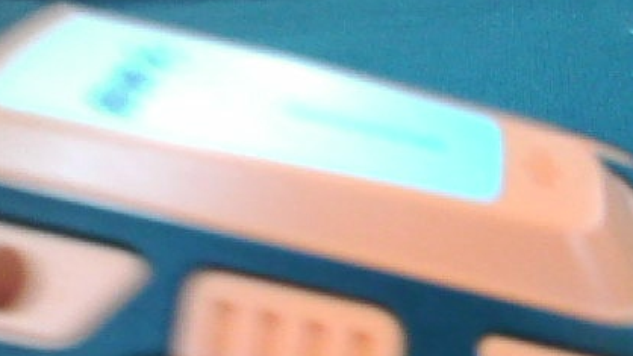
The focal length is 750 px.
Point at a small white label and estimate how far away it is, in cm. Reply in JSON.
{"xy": [161, 84], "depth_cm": 6.5}
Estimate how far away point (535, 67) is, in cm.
50.2
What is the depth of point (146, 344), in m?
0.053
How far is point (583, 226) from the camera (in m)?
0.063
